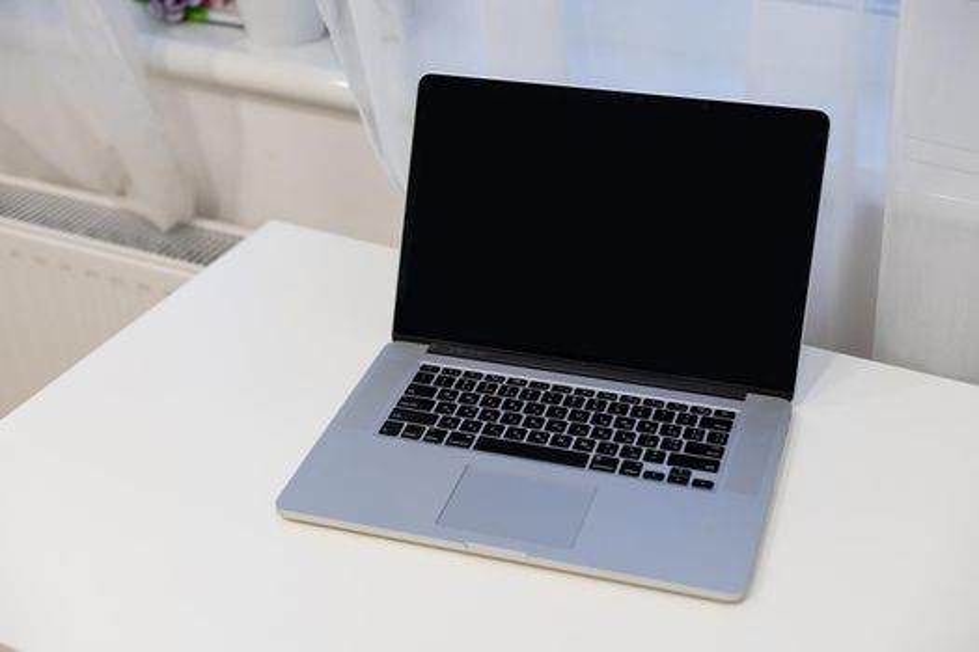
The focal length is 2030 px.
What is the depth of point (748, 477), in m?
1.528
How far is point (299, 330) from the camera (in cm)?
172.9
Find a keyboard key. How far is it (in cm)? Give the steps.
Pixel: (532, 451)
Opposite edges: (476, 442), (586, 461)
Span in pixels = √((586 - 476)² + (461 - 442)²) = 112 px
True span ≈ 8.6 cm
Distance from the camera = focal length · true span / span in pixels = 2030 · 8.6 / 112 = 155.9 cm
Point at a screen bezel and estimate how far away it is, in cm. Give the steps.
Pixel: (567, 362)
Opposite edges: (407, 213), (799, 351)
Span in pixels = √((799 - 407)² + (351 - 213)²) = 416 px
True span ≈ 34.1 cm
Distance from the camera = focal length · true span / span in pixels = 2030 · 34.1 / 416 = 166.4 cm
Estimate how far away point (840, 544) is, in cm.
148.3
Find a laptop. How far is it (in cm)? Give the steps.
Pixel: (584, 336)
Opposite edges: (465, 548), (715, 101)
Span in pixels = √((715 - 465)² + (548 - 101)²) = 512 px
True span ≈ 40.5 cm
Distance from the camera = focal length · true span / span in pixels = 2030 · 40.5 / 512 = 160.6 cm
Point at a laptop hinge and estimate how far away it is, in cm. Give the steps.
Pixel: (593, 369)
Opposite edges: (429, 347), (761, 392)
Span in pixels = √((761 - 429)² + (392 - 347)²) = 335 px
True span ≈ 27.0 cm
Distance from the camera = focal length · true span / span in pixels = 2030 · 27.0 / 335 = 163.6 cm
